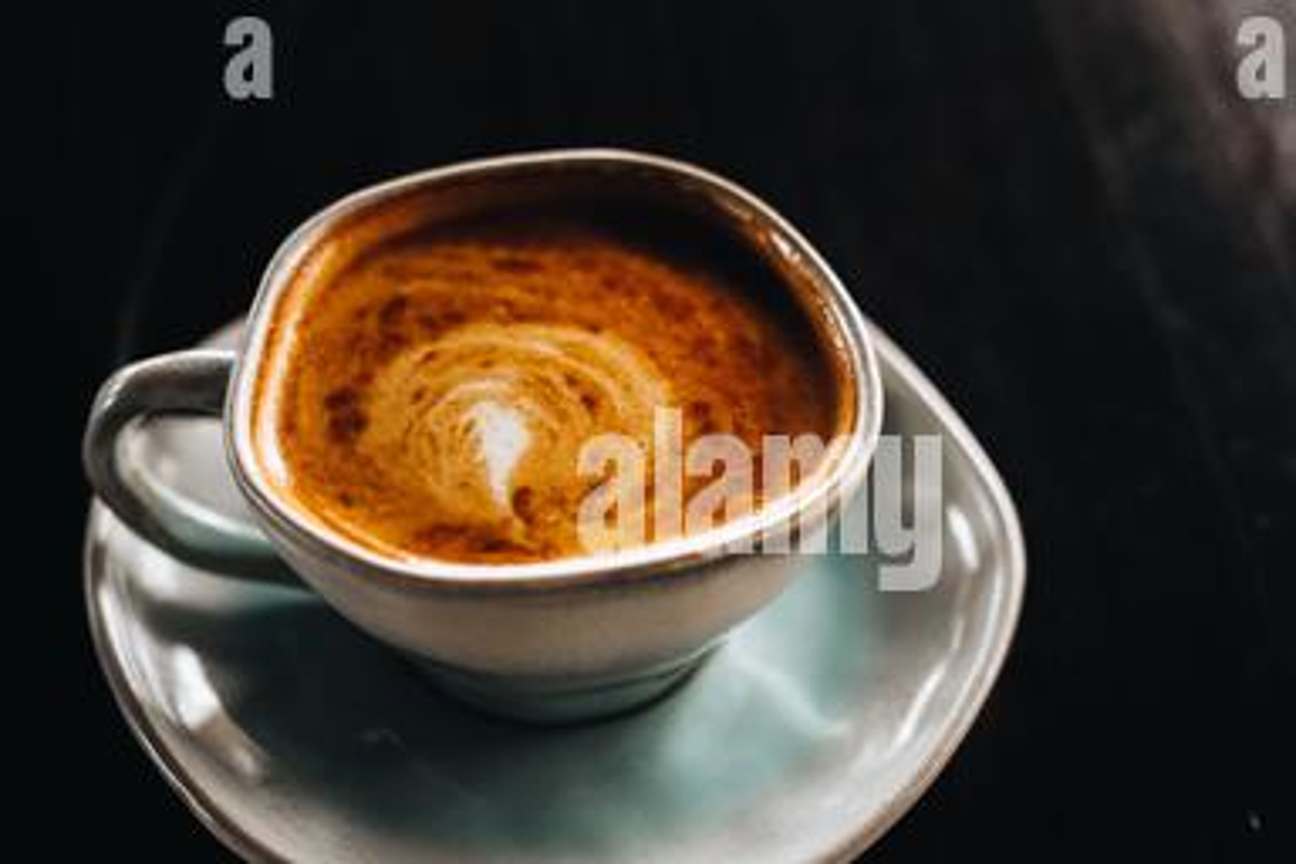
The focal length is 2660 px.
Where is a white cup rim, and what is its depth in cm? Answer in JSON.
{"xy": [568, 568], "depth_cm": 37.5}
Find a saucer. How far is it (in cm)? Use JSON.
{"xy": [558, 794], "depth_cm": 40.6}
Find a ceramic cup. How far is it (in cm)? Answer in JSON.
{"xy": [497, 605], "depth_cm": 37.8}
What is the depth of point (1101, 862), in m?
0.422
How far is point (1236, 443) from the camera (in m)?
0.484
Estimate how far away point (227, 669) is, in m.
0.421
